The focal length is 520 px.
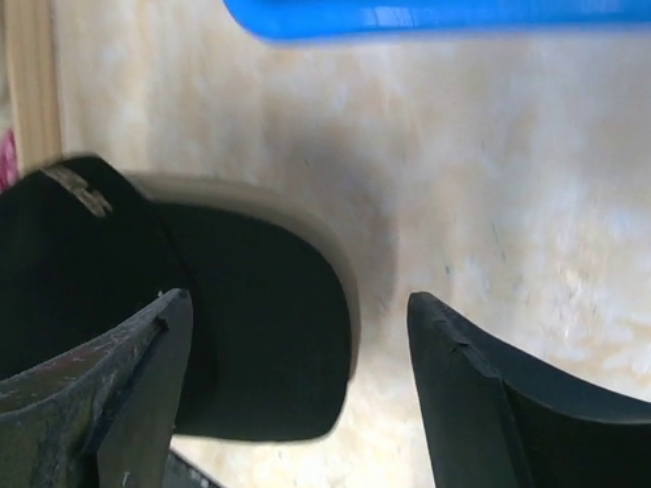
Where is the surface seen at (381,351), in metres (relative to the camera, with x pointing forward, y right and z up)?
(0.384, 0.041, -0.078)

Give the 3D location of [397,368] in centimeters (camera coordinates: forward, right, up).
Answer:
(37.7, 5.2, -8.9)

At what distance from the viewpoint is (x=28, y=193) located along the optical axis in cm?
25.8

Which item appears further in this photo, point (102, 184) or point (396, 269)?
point (396, 269)

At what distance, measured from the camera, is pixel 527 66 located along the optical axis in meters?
0.28

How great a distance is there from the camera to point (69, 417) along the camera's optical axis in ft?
0.23

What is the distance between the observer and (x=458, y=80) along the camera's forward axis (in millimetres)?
303

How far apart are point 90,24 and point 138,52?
9.1cm

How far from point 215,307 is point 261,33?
0.455ft

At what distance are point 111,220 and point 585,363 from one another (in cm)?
26.8

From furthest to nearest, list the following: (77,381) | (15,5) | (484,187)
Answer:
(15,5)
(484,187)
(77,381)

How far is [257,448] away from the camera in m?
0.50

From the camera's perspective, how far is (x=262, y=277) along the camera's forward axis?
0.27m

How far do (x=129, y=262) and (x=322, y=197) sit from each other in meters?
0.17

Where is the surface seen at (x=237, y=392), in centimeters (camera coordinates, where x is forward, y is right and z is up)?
(28.5, -4.8, -8.1)

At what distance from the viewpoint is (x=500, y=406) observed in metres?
0.08

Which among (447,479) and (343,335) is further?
(343,335)

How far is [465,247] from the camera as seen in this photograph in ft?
1.06

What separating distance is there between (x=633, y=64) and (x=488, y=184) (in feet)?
0.31

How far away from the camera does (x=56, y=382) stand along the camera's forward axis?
8.1 centimetres

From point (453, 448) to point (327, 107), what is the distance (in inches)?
11.60

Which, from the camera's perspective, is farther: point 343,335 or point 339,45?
point 339,45

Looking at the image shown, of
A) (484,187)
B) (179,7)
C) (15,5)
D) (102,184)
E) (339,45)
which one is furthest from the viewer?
(15,5)
